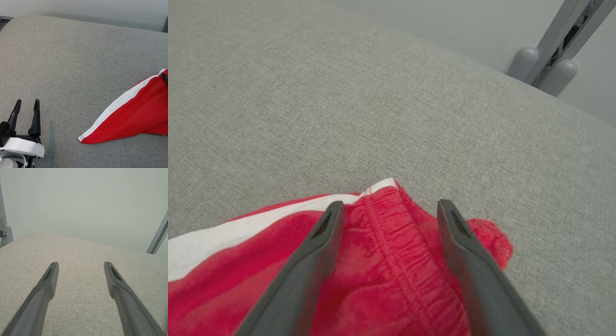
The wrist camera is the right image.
1. Next: pixel (378,99) or pixel (473,177), which is closer to the camera? Answer in a sentence.
Of the two, pixel (378,99) and pixel (473,177), the one nearest the camera is pixel (473,177).
2. Farther one, pixel (456,114) or pixel (565,68)? Answer in a sentence.
Of pixel (456,114) and pixel (565,68), the one sitting further away is pixel (565,68).
3. closer one? pixel (368,109) / pixel (574,30)
Answer in a sentence.
When pixel (368,109) and pixel (574,30) are compared by distance to the camera, the closer is pixel (368,109).
4. Give the 3D distance separating pixel (409,120) and pixel (473,177). In millimeters, please. Answer in a sentence.
Going straight from pixel (409,120) to pixel (473,177) covers 68 mm.
5. how far away is pixel (409,120) from the camera in this shot
In millimeters, please. Answer in a sentence.
Pixel (409,120) is at a depth of 190 mm.
6. Could you work out the distance between pixel (574,30) and pixel (565,68) in millimeters? Answer in a sentence.
A string stretched from pixel (574,30) to pixel (565,68) would measure 62 mm.
